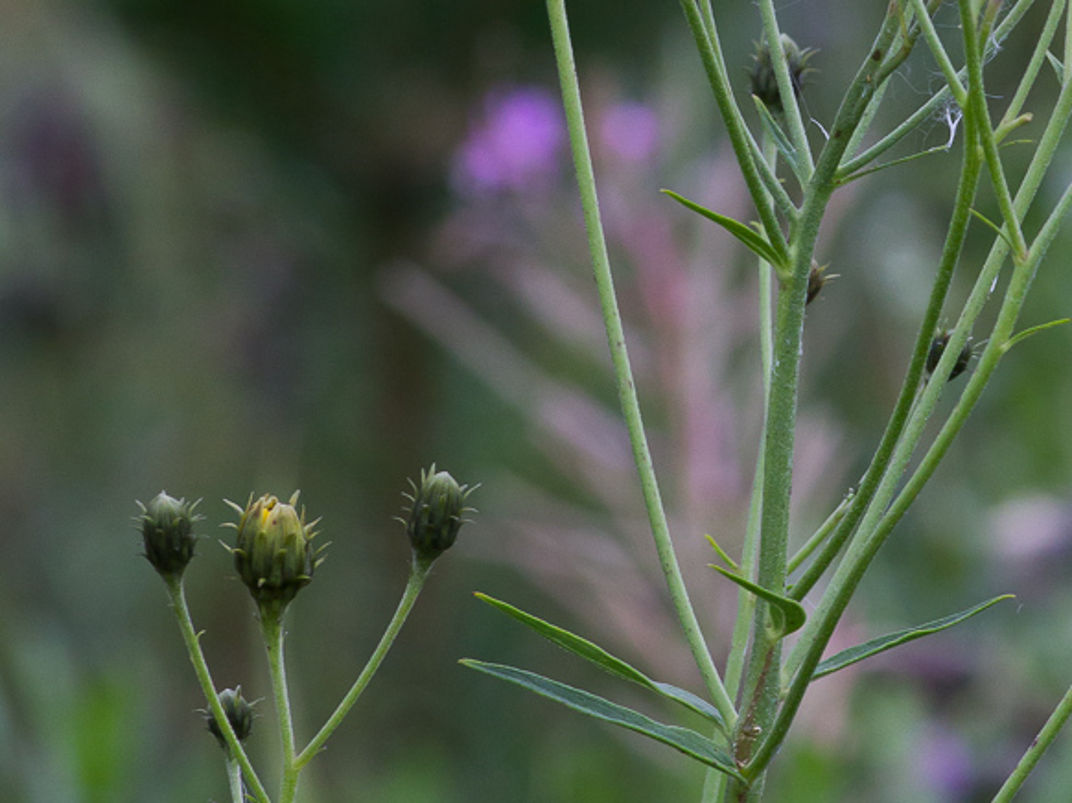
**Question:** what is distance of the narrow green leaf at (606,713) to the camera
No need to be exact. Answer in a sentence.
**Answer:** The depth at the narrow green leaf at (606,713) is 0.30 m.

